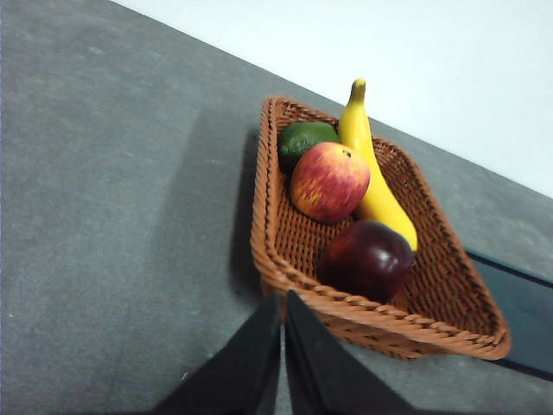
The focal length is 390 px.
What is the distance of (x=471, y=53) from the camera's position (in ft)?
2.302

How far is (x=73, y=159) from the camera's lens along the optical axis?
1.034ft

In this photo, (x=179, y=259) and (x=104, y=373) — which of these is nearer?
(x=104, y=373)

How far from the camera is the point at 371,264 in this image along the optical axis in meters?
0.277

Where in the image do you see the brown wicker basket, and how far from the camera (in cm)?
(267, 259), 22.8 cm

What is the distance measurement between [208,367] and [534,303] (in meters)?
0.504

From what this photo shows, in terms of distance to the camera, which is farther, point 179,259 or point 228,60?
point 228,60

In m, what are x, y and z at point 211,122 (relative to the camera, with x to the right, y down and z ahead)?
(-0.085, -0.102, 0.465)

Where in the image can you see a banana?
[371, 163]

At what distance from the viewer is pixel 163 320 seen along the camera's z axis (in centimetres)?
24.1

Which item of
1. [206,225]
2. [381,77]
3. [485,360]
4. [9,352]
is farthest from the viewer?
[381,77]

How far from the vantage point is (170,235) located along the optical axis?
297 millimetres

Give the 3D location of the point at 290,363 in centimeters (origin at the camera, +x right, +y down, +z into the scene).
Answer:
(0.2, 4.2, 10.5)

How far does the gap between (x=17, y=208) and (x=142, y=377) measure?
0.140 m

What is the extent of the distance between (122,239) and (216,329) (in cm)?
9.2

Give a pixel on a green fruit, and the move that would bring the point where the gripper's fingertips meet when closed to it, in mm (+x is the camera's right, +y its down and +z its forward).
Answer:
[306, 137], offset (22, -101, 272)

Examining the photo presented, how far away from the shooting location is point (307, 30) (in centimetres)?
67.1

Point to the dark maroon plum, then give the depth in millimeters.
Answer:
(370,259), 277 millimeters

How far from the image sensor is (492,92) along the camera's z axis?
2.454 ft

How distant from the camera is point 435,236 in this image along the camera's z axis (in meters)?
0.368

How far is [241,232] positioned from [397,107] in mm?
544
